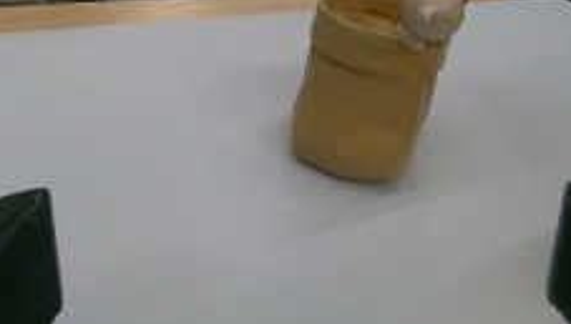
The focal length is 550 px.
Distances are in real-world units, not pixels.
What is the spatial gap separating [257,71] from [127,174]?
14.0cm

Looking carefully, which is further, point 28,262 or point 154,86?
point 154,86

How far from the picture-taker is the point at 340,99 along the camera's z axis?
0.26m

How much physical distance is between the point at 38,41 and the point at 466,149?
279 mm

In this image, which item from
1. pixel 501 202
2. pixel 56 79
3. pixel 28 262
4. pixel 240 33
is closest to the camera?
pixel 28 262

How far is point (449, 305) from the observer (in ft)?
0.75

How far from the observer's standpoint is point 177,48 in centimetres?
37.5

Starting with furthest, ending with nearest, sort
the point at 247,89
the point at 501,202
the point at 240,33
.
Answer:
1. the point at 240,33
2. the point at 247,89
3. the point at 501,202

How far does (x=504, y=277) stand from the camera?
9.69 inches

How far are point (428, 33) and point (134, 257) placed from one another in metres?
0.15

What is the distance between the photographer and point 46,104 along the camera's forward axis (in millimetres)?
294

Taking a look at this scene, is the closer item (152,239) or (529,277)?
(152,239)

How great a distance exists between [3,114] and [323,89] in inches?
6.62

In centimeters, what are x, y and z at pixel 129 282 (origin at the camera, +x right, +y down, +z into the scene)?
(-6.1, 4.7, 20.7)

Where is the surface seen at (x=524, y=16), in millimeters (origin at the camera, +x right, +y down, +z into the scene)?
(235, -144, 560)

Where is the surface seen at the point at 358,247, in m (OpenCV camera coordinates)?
(0.032, 0.038, 0.245)

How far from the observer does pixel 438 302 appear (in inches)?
8.94

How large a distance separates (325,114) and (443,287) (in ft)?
0.32

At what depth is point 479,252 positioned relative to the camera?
0.846 feet

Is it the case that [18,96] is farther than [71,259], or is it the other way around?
[18,96]

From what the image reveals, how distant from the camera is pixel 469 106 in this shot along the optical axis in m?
0.38

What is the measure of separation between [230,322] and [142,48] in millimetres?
228

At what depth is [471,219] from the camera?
0.908ft
